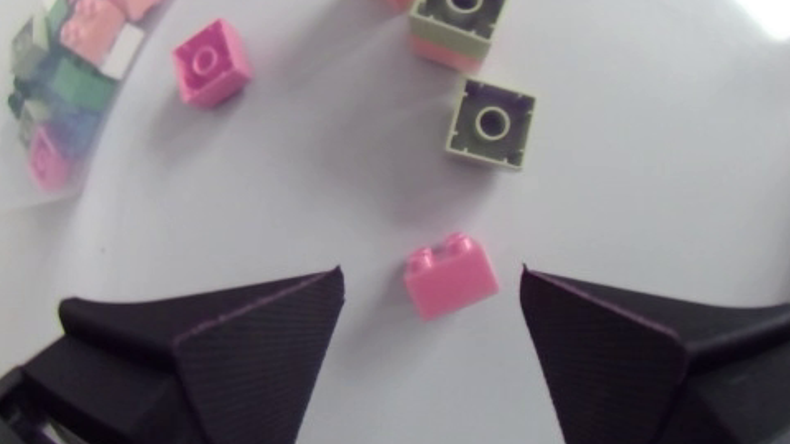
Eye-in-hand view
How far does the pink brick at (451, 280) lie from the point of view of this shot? approx. 13.2 centimetres
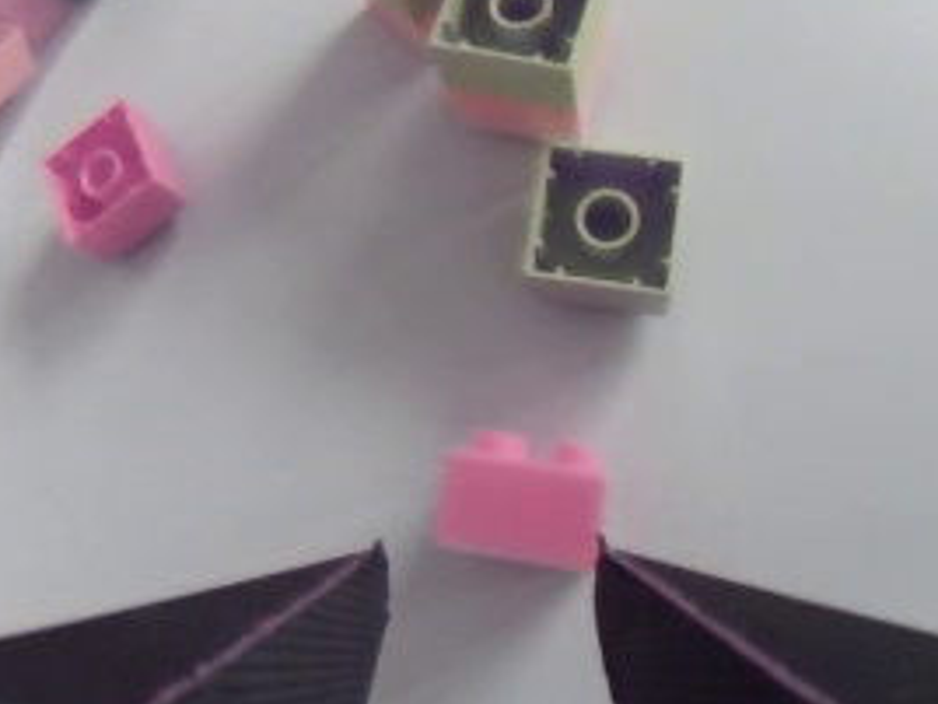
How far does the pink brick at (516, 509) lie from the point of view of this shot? approx. 14.8 centimetres
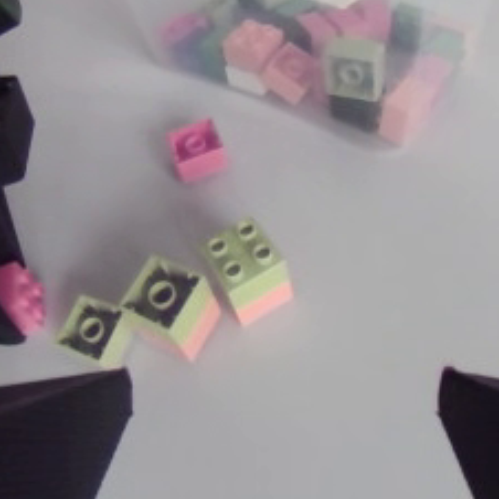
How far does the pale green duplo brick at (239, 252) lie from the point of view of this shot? approx. 23.9 centimetres
